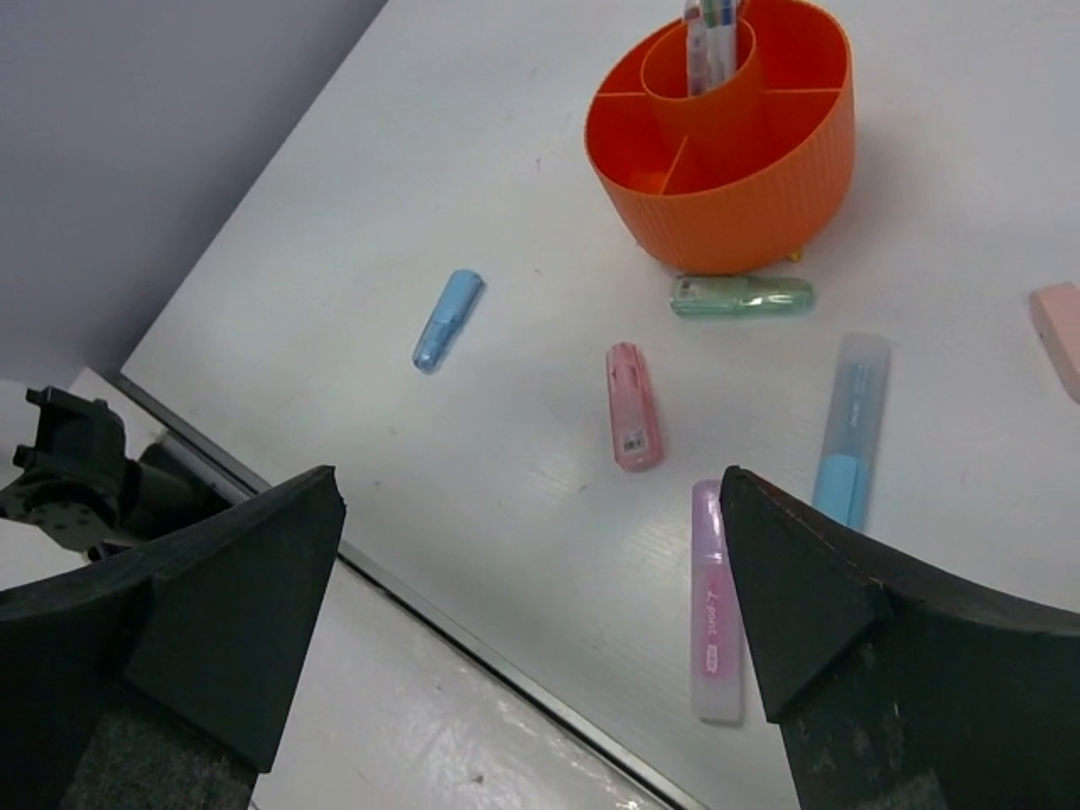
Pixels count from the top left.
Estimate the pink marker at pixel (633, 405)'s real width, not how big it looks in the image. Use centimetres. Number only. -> 2.7
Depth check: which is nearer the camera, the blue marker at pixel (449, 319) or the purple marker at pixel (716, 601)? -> purple marker
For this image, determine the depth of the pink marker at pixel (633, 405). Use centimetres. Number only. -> 40.1
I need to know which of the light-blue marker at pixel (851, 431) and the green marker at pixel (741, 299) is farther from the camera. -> green marker
